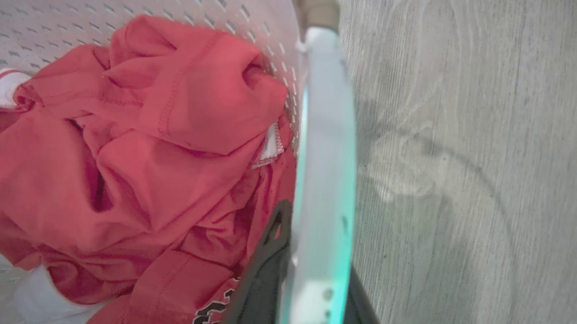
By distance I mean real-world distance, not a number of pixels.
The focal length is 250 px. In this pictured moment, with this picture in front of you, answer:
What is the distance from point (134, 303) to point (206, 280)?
4.3 cm

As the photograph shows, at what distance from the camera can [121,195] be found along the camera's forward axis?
150 millimetres

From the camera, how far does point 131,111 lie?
5.79 inches

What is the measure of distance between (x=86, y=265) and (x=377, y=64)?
26.7 cm

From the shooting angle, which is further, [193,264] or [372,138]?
[372,138]

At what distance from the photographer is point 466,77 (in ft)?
0.653

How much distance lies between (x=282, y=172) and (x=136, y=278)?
0.406 ft

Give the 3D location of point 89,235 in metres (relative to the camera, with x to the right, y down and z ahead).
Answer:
(-0.122, 0.045, 0.151)

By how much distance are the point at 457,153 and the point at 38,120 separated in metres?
0.310

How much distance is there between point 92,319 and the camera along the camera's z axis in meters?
0.156

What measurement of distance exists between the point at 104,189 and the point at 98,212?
0.59 inches

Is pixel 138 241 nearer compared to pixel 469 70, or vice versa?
pixel 138 241

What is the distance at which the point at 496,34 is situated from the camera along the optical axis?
0.642 ft

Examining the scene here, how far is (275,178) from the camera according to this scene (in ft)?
0.549

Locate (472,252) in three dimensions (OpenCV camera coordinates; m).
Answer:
(0.154, 0.076, 0.198)

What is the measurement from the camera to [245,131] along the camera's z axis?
0.135 metres

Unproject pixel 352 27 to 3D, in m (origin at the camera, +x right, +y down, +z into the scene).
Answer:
(0.055, -0.115, 0.211)

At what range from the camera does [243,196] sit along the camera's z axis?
0.164 meters

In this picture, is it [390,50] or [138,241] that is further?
[390,50]

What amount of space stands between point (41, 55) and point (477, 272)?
377 millimetres

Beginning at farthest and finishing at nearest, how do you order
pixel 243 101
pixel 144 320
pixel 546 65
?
pixel 546 65 > pixel 144 320 > pixel 243 101

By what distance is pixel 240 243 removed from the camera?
0.167 metres

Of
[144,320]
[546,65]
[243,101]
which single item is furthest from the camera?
[546,65]
